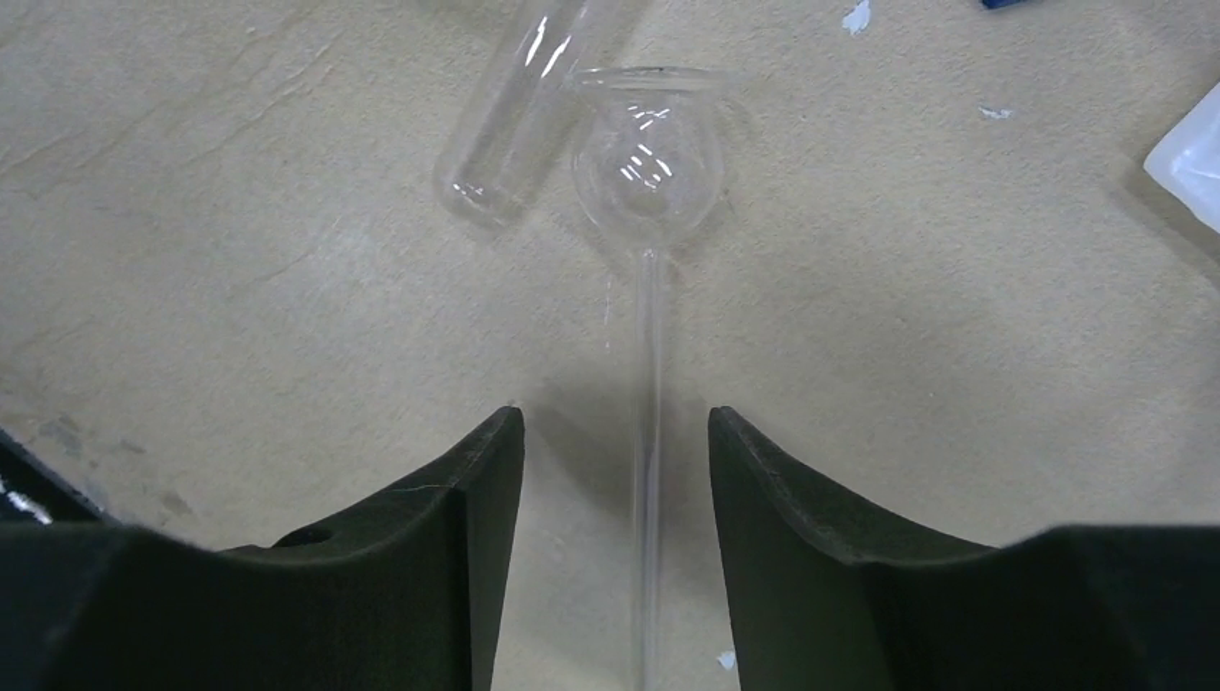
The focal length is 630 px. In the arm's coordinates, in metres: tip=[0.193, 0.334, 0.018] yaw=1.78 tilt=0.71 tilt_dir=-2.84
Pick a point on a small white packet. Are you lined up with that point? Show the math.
Small white packet: pixel (1183, 159)
Spot straight below the gripper: (618, 408)
Offset right in the picture ≈ 0.118 m
Offset up in the picture ≈ 0.060 m
Picture right, in the arm's axes = (cos(yaw), sin(yaw)) = (cos(1.78), sin(1.78)) = (-0.208, 0.978)
Picture up, in the arm's axes = (-sin(yaw), cos(yaw)) = (-0.978, -0.208)
Move = offset right × picture right + offset up × picture up = 0.118 × (-0.208, 0.978) + 0.060 × (-0.978, -0.208) = (-0.083, 0.103) m
Goal = tip + move = (0.193, 0.334) + (-0.083, 0.103) = (0.110, 0.437) m
Length of the move = √((-0.083)² + 0.103²) = 0.132 m
Lined up (within 0.02 m)? 0.132 ≥ 0.02, so no
